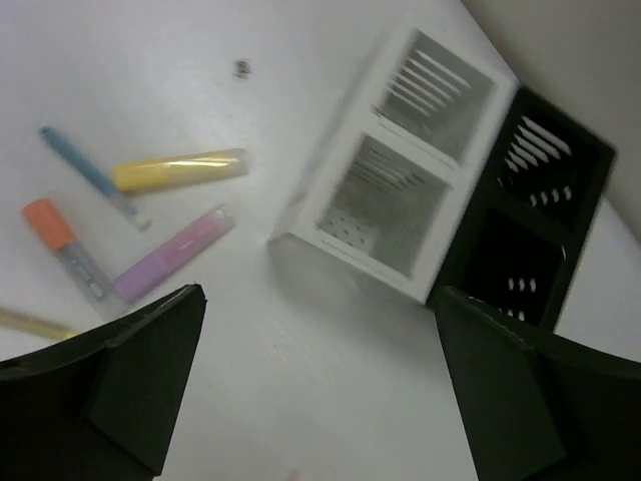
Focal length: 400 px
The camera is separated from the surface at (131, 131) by 35.9 cm.
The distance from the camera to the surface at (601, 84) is 39.9 cm.
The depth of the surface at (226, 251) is 37.0 cm.
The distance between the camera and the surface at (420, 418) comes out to 40.1 cm.
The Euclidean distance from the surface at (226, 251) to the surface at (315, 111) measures 16.6 cm.
